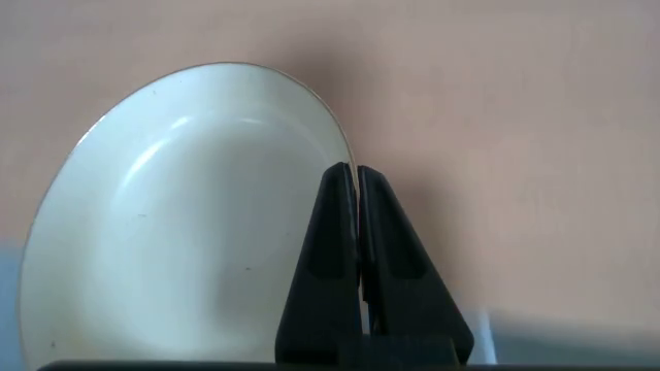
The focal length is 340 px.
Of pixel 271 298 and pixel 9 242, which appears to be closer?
pixel 271 298

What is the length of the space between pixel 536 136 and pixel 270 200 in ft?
0.42

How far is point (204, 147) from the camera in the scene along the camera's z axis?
0.16 metres

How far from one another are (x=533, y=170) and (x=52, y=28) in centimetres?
37.4

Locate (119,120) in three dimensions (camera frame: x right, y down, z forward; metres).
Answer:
(-0.100, -0.031, 0.157)

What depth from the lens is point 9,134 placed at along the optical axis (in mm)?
238

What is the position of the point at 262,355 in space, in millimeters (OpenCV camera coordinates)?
(-27, 69, 134)

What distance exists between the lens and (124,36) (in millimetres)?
254

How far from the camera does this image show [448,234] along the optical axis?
150mm

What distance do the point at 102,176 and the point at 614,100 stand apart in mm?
247

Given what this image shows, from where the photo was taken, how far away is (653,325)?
12.4 cm

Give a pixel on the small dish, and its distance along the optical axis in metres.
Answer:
(186, 215), 0.158 metres

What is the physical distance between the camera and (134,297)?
0.488 feet

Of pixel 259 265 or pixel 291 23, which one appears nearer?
pixel 259 265

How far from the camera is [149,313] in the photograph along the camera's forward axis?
0.15 m

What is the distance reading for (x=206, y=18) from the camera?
0.792ft

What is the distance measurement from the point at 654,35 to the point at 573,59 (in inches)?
1.50
